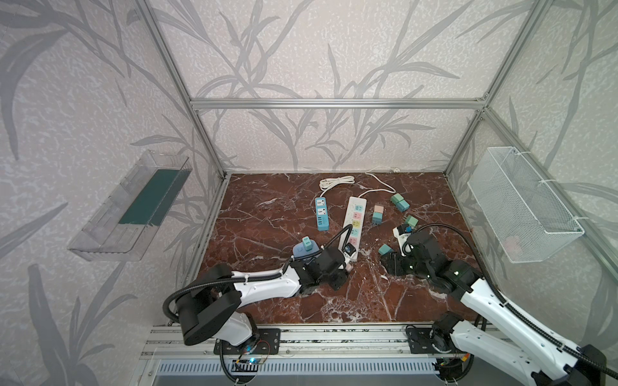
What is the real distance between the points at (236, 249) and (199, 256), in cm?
15.5
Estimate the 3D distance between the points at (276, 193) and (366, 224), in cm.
46.2
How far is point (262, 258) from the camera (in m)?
0.948
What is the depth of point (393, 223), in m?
1.056
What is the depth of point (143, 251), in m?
0.598
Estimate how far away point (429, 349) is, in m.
0.741
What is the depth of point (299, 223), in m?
1.050
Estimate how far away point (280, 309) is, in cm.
82.4
